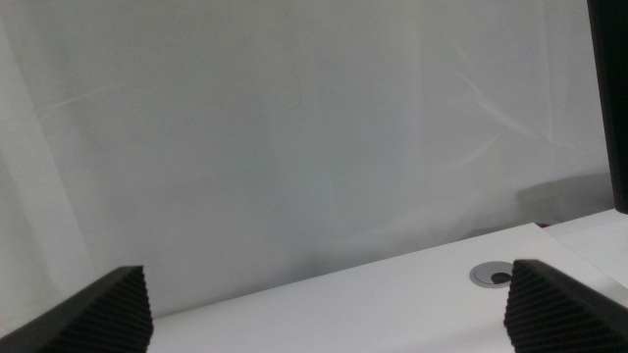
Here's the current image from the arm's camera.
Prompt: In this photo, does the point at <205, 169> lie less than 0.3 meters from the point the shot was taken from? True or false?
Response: false

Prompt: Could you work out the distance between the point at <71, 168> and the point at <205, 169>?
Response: Around 16.0 centimeters, point to point.

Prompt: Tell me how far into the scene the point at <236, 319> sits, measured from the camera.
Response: Estimated at 56.4 centimeters.

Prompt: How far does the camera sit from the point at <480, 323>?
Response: It's roughly 44.8 centimeters from the lens.

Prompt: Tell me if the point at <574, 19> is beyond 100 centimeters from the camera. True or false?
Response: false

